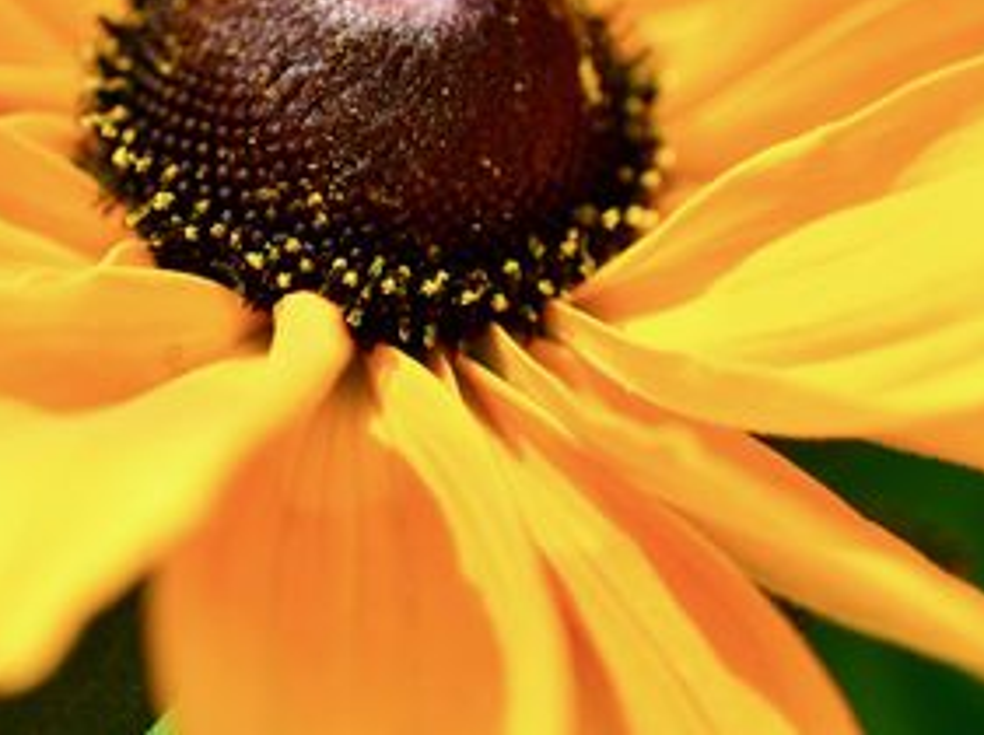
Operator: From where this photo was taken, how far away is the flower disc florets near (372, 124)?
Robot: 15.5 cm
